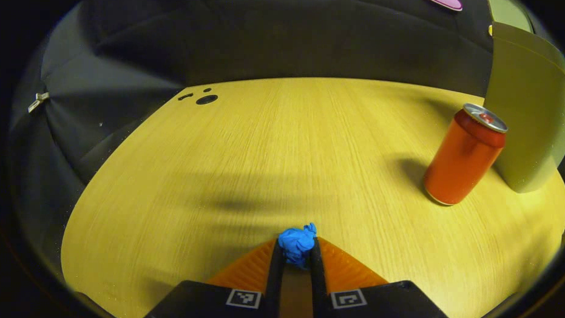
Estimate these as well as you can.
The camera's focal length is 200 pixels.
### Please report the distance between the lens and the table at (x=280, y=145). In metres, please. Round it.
0.26 metres.

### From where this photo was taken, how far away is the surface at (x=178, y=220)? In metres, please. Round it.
0.17 metres.

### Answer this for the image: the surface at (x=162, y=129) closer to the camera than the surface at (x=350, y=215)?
Nope.

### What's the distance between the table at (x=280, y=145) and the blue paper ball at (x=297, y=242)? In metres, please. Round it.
0.16 metres.

